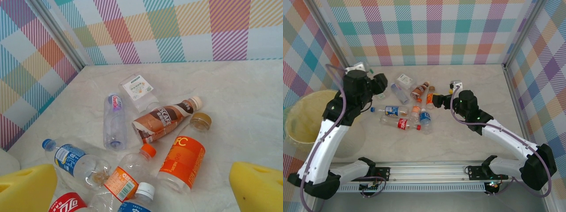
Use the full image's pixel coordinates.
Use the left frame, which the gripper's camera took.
Q: Give the straight-line distance between the orange-label bottle at x=181, y=161 and the tool tip. Answer in a sentence.
A: Distance is 205 millimetres.
